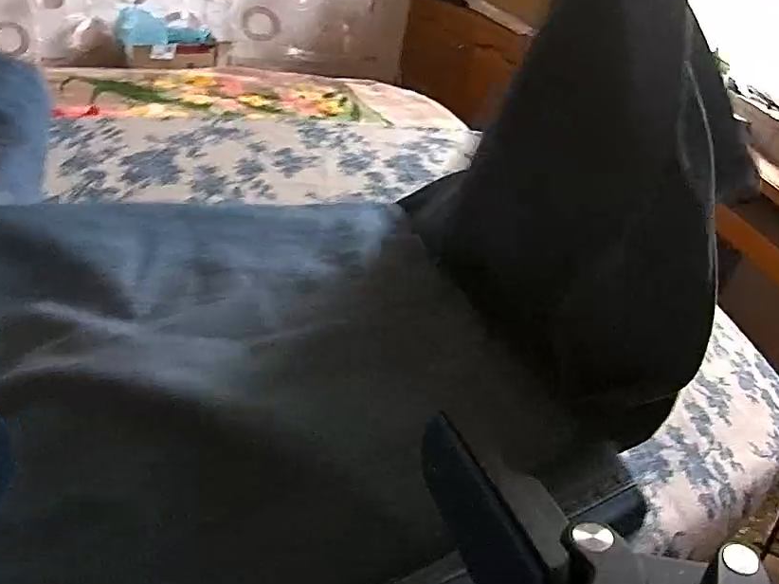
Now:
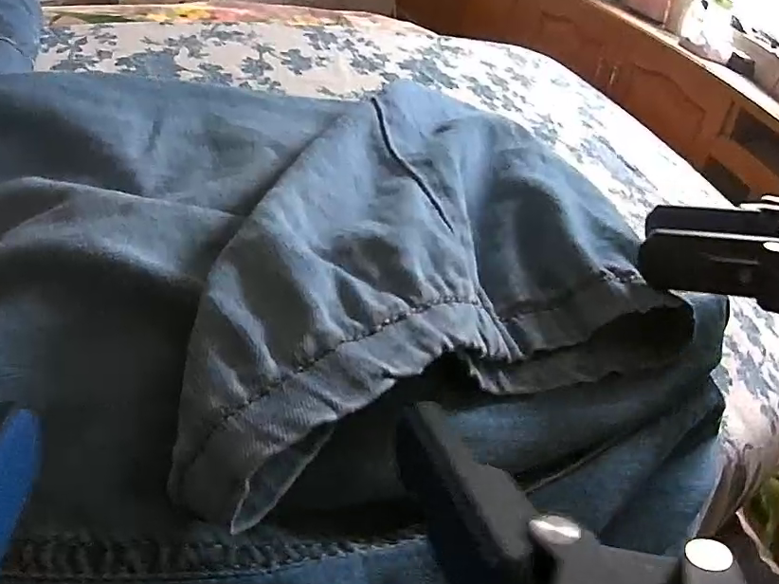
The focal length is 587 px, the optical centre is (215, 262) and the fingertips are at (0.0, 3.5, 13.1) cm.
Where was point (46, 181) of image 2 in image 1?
[55, 309]
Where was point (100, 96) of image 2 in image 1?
[102, 224]
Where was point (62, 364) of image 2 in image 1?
[69, 468]
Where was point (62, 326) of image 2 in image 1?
[69, 438]
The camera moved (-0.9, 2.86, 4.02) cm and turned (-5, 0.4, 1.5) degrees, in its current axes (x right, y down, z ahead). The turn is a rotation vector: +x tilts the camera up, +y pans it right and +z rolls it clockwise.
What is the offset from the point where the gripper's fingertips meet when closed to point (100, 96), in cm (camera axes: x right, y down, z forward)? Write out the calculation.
Same point in image 1: (102, 224)
Lens distortion: too large to triangulate
Estimated depth: about 22.6 cm
Right of the camera: about -4.6 cm
Down from the camera: about -6.7 cm
From the fingertips = (right, down, depth) - fingertips = (-4.6, -6.7, 22.6) - (0.0, 3.5, 13.1) = (-4.6, -10.2, 9.5) cm
Between the fingers? no
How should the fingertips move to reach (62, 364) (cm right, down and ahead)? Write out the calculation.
Same point in image 1: (69, 468)
Lens distortion: too large to triangulate
Estimated depth: about 15.1 cm
Right of the camera: about -4.1 cm
Down from the camera: about 2.7 cm
From the fingertips = (right, down, depth) - fingertips = (-4.1, 2.7, 15.1) - (0.0, 3.5, 13.1) = (-4.1, -0.8, 2.0) cm
Between the fingers? no
